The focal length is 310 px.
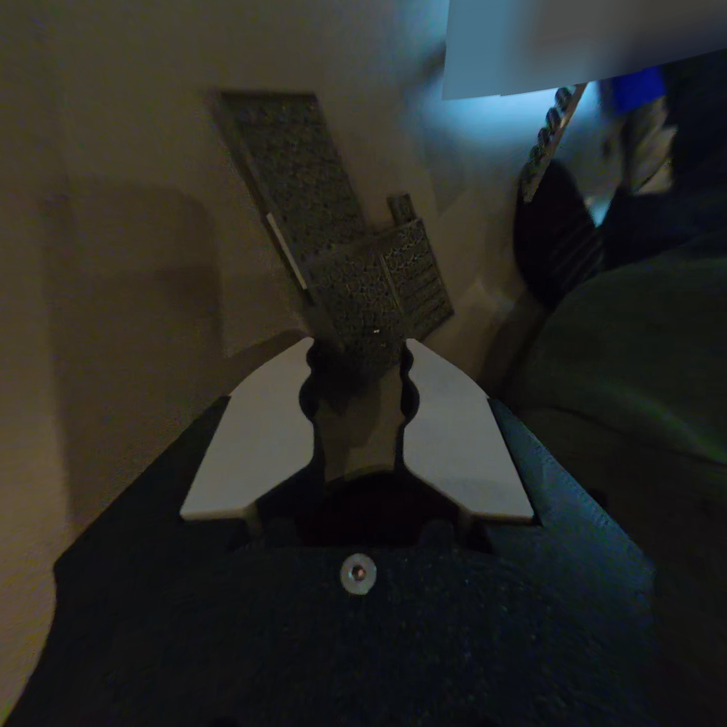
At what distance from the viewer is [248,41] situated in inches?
4.99

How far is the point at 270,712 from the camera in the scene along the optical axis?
37 mm

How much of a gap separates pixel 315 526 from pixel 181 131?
0.167 m

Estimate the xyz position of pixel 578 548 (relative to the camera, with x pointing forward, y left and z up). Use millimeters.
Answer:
(57, -40, -34)

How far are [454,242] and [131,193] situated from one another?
0.184m

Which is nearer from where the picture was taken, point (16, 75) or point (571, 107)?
point (16, 75)

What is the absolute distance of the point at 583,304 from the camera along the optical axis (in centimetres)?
24.1

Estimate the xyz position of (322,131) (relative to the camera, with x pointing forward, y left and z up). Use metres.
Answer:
(0.138, 0.019, 0.105)

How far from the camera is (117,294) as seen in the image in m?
0.102

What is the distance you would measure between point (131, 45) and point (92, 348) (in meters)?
0.103

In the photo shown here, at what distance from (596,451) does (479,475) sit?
0.477ft

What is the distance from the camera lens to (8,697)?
8.7 cm

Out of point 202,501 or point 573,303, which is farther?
point 573,303

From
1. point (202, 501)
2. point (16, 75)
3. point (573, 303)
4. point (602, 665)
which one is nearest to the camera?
point (602, 665)

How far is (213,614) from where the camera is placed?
0.044 meters

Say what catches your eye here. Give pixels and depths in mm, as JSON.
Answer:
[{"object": "plates", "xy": [346, 275], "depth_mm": 144}]

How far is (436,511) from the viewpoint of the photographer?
0.220 feet

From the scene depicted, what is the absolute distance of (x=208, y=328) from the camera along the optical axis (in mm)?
119
